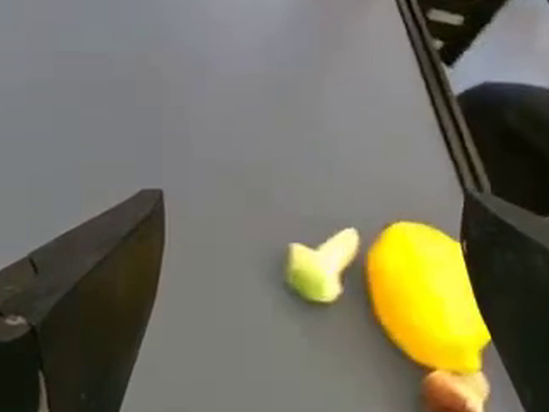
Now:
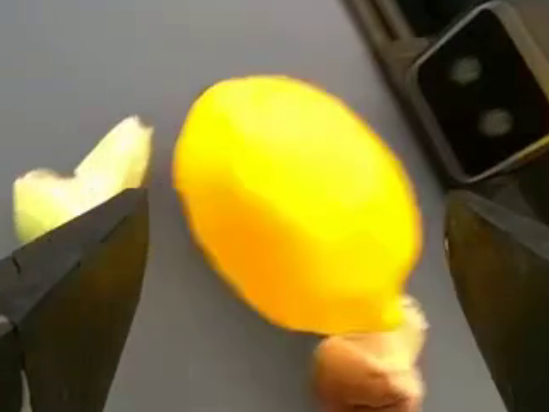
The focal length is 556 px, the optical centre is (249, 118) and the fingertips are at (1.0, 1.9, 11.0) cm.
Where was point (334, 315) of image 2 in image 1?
[444, 355]
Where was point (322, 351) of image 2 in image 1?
[429, 379]
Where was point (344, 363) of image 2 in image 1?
[441, 390]
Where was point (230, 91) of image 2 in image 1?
[403, 228]
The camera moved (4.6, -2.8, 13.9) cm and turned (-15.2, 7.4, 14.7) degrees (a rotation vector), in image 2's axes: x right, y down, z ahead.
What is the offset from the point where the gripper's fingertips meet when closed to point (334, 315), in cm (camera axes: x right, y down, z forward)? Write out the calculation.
In image 1: (444, 355)
Lens distortion: small
With the camera's turn undone = (444, 355) rotated by (15.2, -7.4, -14.7) degrees = (388, 149)
Parallax in y = 149 - 315 = -166 px
Pixels from centre = 149 - 118 = 31 px
Depth = (focal length × move down - pixels from centre × move ahead) / parallax = (556 × (-2.8) - 31 × 13.9) / (-166) = (-1556.8 - 430.9) / (-166) = -1987.7 / (-166) = 12.0 cm
Right of the camera = (x - centre x) × depth / focal length = (334 - 249) × 12.0 / 556 = 1.8 cm
Down from the camera = (y - centre y) × depth / focal length = (315 - 118) × 12.0 / 556 = 4.3 cm
Offset = (right, down, depth) - fingertips = (1.8, 4.3, 12.0) - (1.0, 1.9, 11.0) = (0.8, 2.4, 1.0) cm
Between the fingers? no
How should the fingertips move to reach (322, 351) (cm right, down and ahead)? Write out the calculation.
In image 1: (429, 379)
Lens distortion: small
With the camera's turn undone = (429, 379) rotated by (15.2, -7.4, -14.7) degrees = (379, 172)
Parallax in y = 172 - 351 = -179 px
Pixels from centre = 172 - 118 = 54 px
Depth = (focal length × move down - pixels from centre × move ahead) / parallax = (556 × (-2.8) - 54 × 13.9) / (-179) = (-1556.8 - 750.6) / (-179) = -2307.4 / (-179) = 12.9 cm
Right of the camera = (x - centre x) × depth / focal length = (322 - 249) × 12.9 / 556 = 1.7 cm
Down from the camera = (y - centre y) × depth / focal length = (351 - 118) × 12.9 / 556 = 5.4 cm
Offset = (right, down, depth) - fingertips = (1.7, 5.4, 12.9) - (1.0, 1.9, 11.0) = (0.7, 3.5, 1.9) cm
Between the fingers? no
